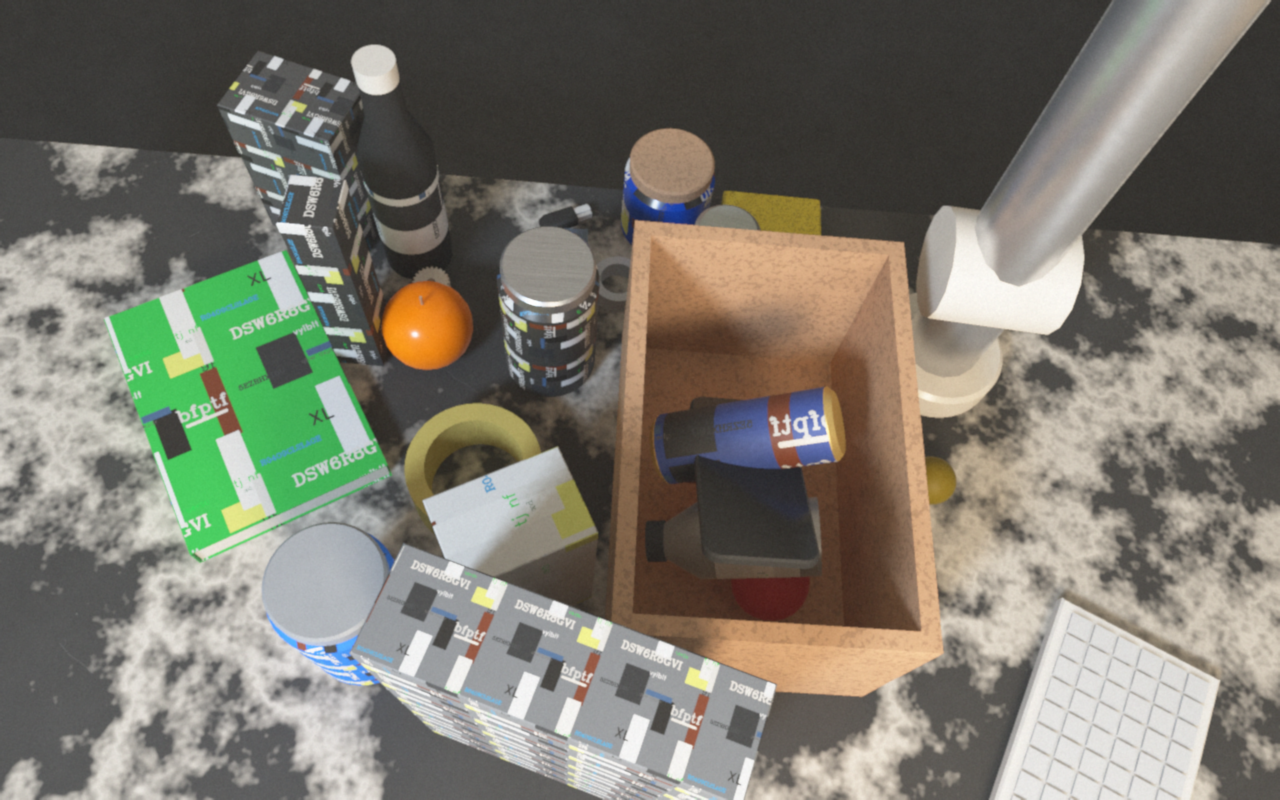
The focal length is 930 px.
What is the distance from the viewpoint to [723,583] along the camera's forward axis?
737 millimetres

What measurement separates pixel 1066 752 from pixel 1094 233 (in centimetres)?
50.7

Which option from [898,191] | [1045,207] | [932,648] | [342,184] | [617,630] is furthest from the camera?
[898,191]

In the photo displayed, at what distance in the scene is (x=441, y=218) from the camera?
79.5cm

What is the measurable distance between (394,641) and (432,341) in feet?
1.230

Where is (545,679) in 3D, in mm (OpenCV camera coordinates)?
(-42, 124, 414)

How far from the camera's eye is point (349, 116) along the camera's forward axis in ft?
2.395

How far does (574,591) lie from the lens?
685mm

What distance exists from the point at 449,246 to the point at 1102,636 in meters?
0.634

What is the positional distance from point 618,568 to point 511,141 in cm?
144.0

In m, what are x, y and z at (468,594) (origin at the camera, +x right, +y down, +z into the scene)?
(-0.079, 0.090, 0.428)

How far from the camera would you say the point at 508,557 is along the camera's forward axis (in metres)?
0.569

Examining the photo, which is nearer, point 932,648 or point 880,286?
point 932,648

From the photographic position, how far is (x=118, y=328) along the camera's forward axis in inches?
30.50

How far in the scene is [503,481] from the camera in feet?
1.937

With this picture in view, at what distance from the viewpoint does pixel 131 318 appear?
78.0 cm

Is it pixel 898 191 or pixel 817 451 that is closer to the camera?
pixel 817 451

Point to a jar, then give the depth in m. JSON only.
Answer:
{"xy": [549, 310], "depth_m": 0.674}
